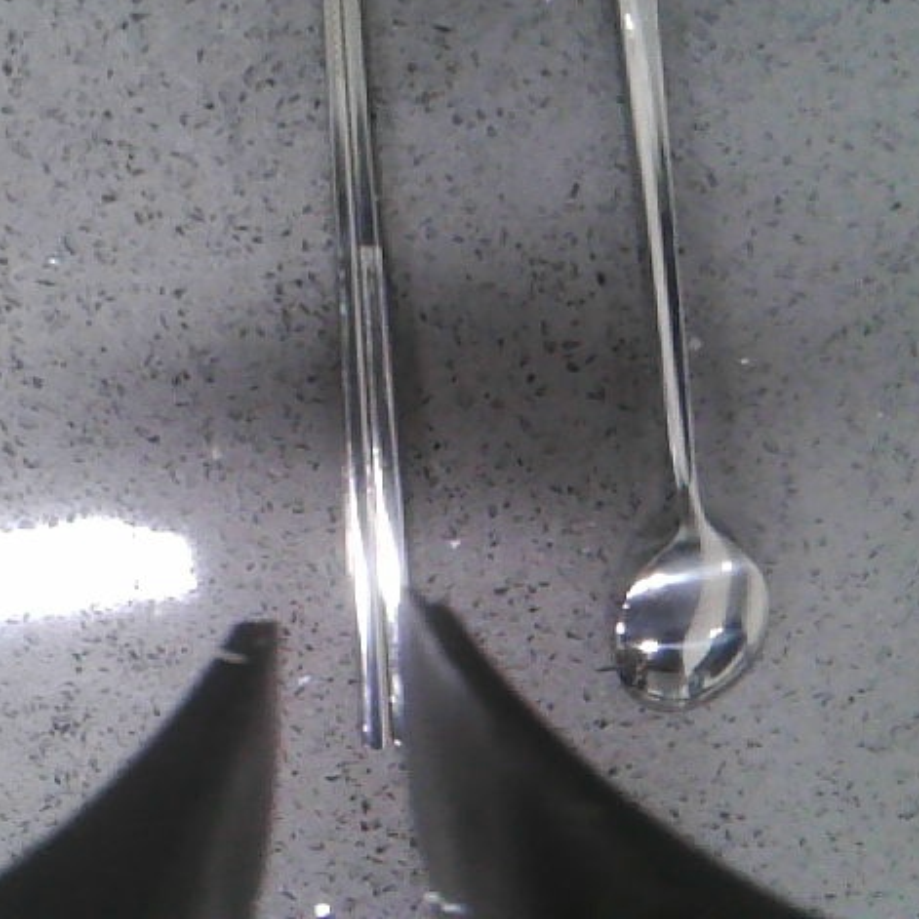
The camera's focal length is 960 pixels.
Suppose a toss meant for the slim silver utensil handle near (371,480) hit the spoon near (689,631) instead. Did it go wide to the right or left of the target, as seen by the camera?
right
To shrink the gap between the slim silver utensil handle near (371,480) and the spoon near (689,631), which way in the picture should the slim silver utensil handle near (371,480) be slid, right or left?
right
